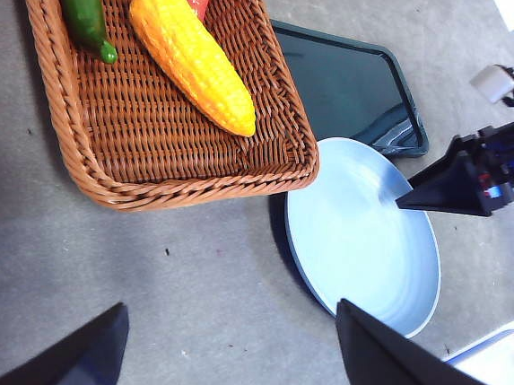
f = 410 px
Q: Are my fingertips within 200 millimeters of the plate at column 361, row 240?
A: nope
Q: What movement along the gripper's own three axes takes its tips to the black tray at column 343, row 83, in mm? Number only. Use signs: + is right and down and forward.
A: 131, -46, 413
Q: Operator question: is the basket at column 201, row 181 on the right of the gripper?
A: nope
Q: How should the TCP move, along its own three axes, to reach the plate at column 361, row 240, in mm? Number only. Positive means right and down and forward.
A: 130, 101, 276
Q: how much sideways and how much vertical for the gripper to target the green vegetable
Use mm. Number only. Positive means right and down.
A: -102, -95
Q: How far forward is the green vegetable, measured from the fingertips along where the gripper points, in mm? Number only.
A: 209
